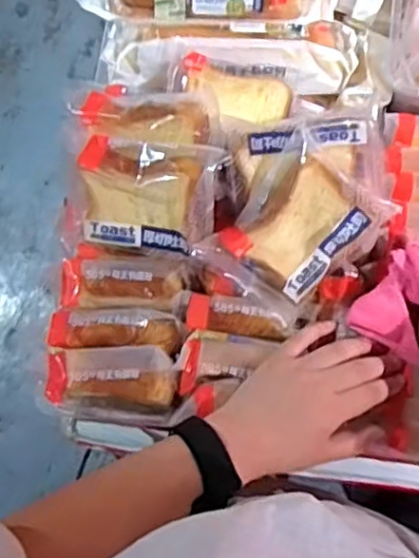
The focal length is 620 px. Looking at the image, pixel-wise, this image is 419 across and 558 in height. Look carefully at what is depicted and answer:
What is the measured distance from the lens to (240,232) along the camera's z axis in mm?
516

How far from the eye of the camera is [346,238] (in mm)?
508

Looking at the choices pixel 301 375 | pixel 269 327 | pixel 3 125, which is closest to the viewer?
pixel 301 375

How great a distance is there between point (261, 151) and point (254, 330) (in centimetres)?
15.8

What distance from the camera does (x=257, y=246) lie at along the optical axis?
0.51 metres

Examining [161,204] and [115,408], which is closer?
[161,204]

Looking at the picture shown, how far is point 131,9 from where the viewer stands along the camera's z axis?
589mm

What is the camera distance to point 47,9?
1523 millimetres

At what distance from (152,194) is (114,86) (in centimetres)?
13.6

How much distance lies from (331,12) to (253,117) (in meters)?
0.14

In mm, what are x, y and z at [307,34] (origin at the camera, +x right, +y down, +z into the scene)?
(94, -234, 574)

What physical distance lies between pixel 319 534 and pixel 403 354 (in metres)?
0.22

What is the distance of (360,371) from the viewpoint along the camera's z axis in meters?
0.51

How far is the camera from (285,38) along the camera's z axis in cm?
56.7

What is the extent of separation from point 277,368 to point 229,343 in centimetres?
5.4

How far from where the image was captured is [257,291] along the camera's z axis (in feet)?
1.78

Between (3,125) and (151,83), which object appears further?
(3,125)

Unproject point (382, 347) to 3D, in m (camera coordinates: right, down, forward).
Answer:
(0.147, 0.057, 0.541)

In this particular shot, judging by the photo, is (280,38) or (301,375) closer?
(301,375)

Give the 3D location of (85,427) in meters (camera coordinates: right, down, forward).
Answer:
(-0.134, 0.159, 0.705)

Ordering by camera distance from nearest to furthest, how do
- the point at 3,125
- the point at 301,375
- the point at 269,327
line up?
the point at 301,375 → the point at 269,327 → the point at 3,125

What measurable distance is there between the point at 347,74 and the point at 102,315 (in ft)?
1.06

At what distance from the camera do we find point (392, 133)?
1.900 feet
